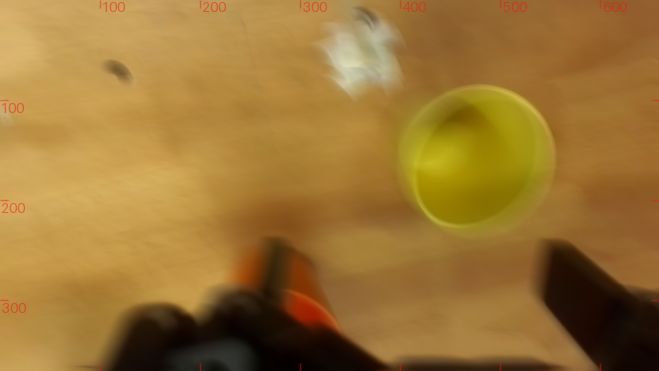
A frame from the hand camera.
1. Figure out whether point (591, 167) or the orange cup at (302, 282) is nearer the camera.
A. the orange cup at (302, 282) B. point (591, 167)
A.
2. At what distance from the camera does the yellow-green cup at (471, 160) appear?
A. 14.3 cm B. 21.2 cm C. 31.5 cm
C.
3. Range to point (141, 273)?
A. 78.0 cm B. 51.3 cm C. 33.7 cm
C.
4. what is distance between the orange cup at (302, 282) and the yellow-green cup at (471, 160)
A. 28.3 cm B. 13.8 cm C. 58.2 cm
B.
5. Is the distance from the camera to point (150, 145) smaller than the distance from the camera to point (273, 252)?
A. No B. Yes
A.
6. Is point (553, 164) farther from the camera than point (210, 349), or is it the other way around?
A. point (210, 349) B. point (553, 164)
B.
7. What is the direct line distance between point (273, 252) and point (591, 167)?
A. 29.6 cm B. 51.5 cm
A.
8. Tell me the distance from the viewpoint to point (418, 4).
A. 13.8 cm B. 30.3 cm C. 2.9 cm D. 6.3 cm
B.
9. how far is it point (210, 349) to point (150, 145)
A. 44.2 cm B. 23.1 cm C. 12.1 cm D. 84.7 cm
B.
